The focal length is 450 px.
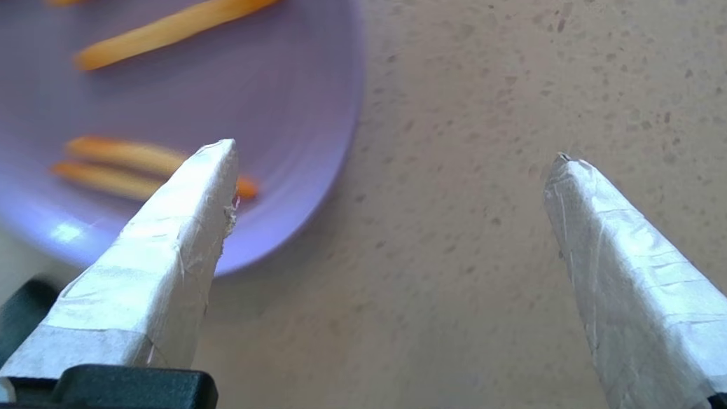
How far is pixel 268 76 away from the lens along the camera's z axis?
17.6cm

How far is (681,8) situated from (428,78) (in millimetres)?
86

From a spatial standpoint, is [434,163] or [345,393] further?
[345,393]

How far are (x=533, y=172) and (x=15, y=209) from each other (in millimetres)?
228

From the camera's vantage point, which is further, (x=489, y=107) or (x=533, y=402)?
(x=533, y=402)

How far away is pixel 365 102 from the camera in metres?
0.181

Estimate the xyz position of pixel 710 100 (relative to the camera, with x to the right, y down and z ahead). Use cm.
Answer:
(12.5, -3.8, 16.3)

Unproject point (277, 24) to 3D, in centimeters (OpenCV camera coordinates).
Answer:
(-3.3, -6.7, 16.6)

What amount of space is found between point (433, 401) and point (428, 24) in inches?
7.71

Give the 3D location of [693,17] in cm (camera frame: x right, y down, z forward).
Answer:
(11.1, -6.3, 15.1)

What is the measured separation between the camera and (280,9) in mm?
162

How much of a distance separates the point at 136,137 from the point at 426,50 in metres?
0.129

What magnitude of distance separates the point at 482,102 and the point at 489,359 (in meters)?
0.134

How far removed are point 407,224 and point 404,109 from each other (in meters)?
0.052

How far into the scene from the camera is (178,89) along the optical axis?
0.597ft

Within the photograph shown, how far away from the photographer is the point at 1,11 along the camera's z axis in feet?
0.556

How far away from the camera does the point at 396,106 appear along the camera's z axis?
0.589ft

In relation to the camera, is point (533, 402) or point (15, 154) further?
point (533, 402)

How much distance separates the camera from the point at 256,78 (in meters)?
0.176

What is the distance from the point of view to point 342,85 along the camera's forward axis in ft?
0.570

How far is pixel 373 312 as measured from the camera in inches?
8.99
